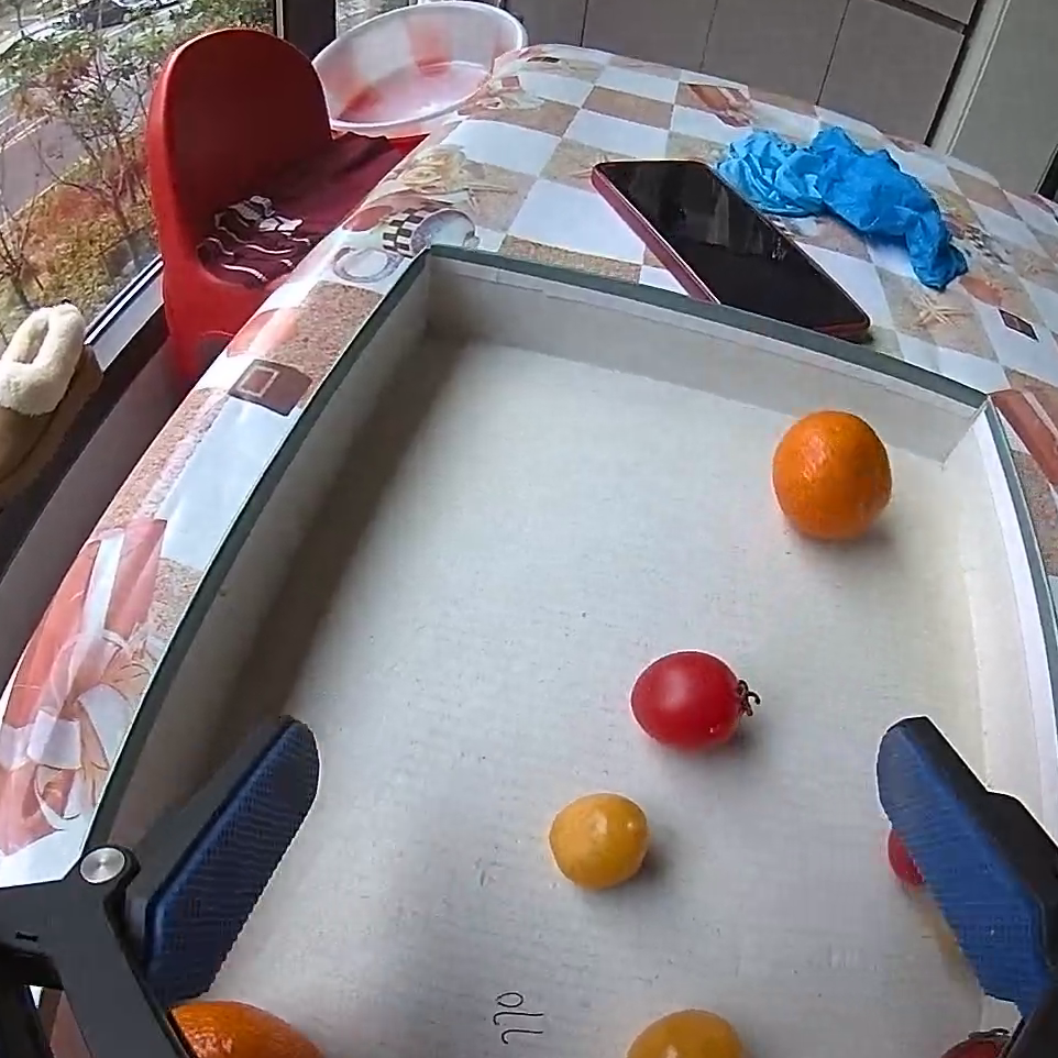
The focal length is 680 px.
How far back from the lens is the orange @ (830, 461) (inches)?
7.4 in.

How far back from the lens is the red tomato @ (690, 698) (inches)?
5.7 in.

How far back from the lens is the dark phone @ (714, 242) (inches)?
11.8 in.

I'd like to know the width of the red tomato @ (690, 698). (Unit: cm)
Maybe 2.4 cm.

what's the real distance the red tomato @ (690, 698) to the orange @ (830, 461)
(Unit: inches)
Approximately 3.3 in.

